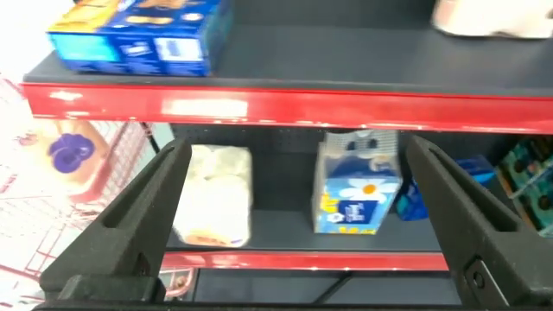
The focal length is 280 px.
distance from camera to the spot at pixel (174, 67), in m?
0.296 m
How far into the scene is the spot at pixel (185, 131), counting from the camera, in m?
0.778 m
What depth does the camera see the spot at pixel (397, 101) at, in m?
0.304 m
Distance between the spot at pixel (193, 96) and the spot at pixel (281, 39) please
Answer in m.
0.150 m
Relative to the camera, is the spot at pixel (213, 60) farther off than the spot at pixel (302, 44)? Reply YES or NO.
NO
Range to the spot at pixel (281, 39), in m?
0.376 m
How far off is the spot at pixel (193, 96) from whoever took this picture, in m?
0.303 m
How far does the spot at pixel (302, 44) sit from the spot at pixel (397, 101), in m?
0.144 m
